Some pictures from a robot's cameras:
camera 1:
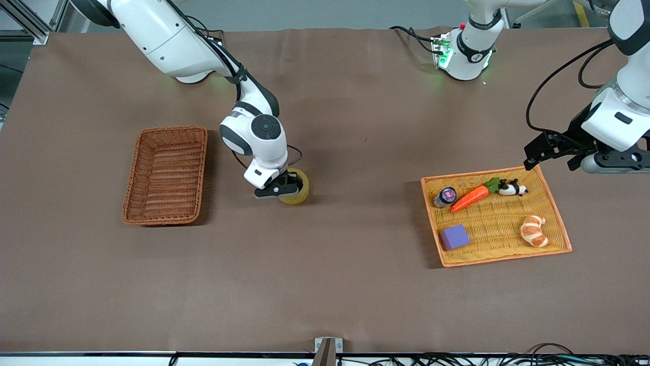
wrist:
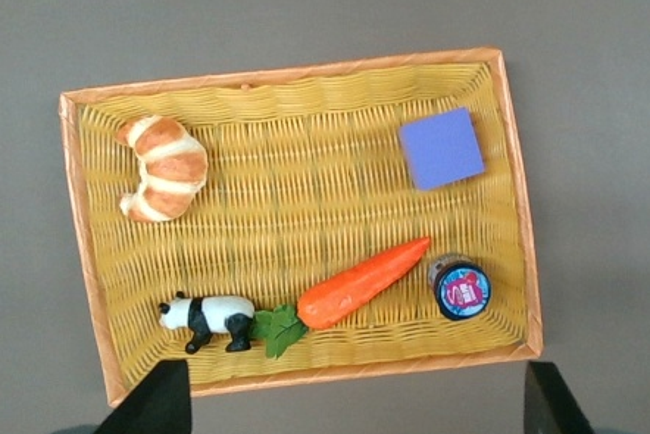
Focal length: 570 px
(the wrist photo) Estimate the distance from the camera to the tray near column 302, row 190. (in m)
0.563
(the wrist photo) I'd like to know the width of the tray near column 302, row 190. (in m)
0.279
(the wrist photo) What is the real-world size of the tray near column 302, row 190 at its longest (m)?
0.397
